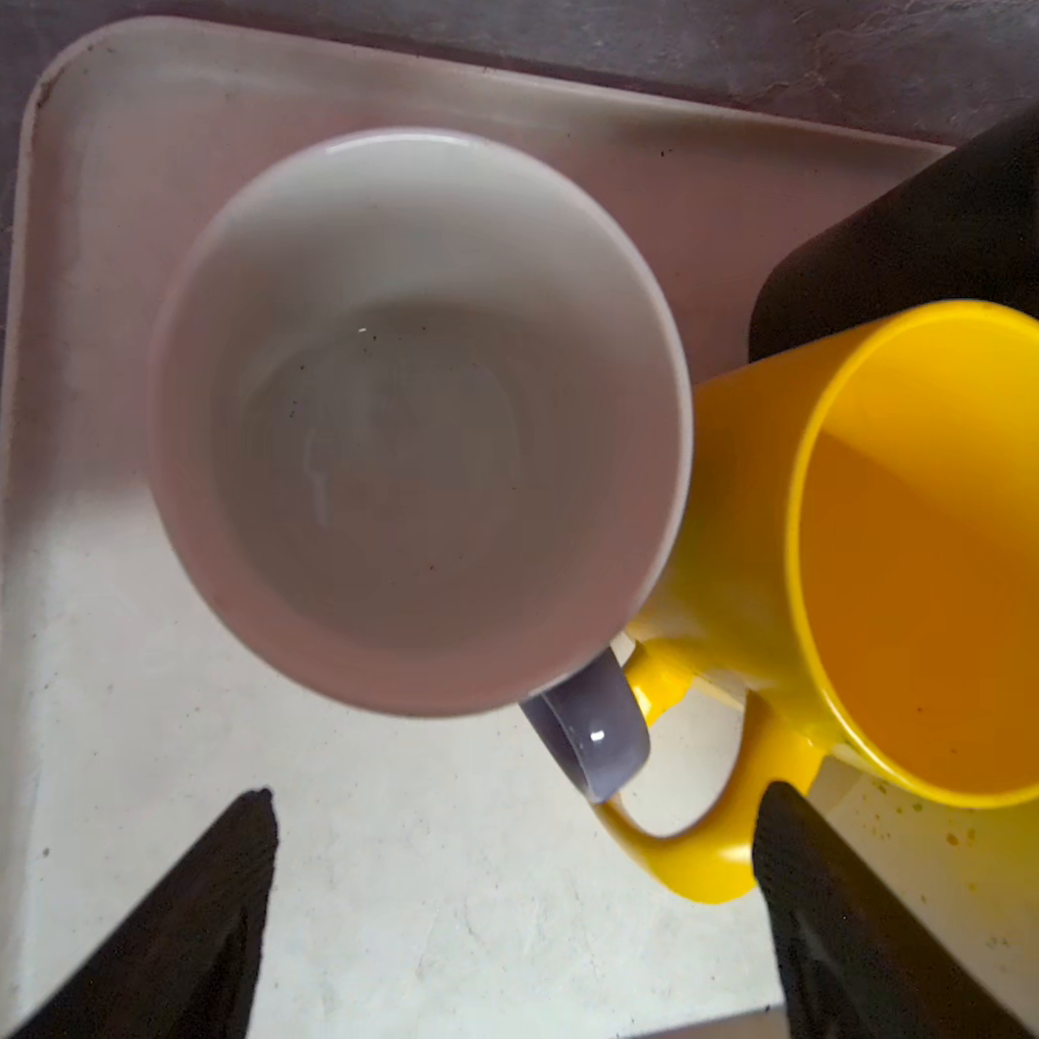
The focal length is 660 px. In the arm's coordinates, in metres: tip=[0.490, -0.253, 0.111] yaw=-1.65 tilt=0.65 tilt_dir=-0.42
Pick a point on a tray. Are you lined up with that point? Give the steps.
Tray: pixel (397, 879)
Where the gripper would land if lowered vertically: (426, 691)
Error right in the image ≈ -0.006 m
Error up in the image ≈ -0.045 m
Image right, in the arm's axes = (cos(yaw), sin(yaw)) = (cos(-1.65), sin(-1.65)) = (-0.079, -0.997)
Image up, in the arm's axes = (-sin(yaw), cos(yaw)) = (0.997, -0.079)
Move = error right × image right + error up × image up = -0.006 × (-0.079, -0.997) + (-0.045) × (0.997, -0.079) = (-0.044, 0.010) m
Goal = tip + move = (0.490, -0.253) + (-0.044, 0.010) = (0.446, -0.243) m
Length of the move = √((-0.044)² + 0.010²) = 0.045 m
Lined up (within 0.02 m)? 0.045 ≥ 0.02, so no
